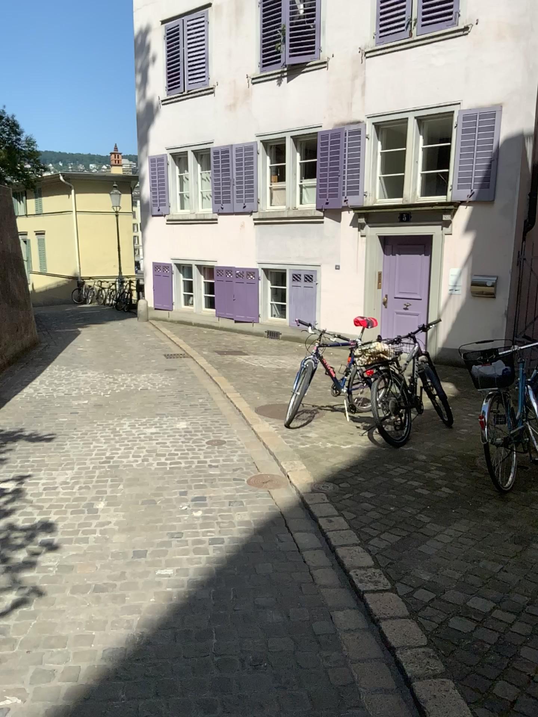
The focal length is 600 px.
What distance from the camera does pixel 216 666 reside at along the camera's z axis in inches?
89.6

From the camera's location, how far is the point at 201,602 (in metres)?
2.72

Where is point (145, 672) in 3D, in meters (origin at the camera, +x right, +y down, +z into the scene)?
(-0.46, 1.18, 2.23)

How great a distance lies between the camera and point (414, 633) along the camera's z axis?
245cm

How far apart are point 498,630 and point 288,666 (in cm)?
91

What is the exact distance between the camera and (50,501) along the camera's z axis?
3.81m

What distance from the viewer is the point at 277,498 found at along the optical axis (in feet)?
12.8

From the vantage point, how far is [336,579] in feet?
9.57

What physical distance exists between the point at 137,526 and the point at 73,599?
31.4 inches

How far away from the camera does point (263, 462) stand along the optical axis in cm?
456

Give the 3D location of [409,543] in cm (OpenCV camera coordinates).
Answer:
(76, 102, 327)

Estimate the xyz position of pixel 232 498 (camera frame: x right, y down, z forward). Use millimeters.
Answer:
(-245, 927, 3906)

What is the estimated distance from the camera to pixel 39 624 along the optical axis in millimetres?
2514

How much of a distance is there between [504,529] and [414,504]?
562 millimetres

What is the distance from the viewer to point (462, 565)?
3037mm
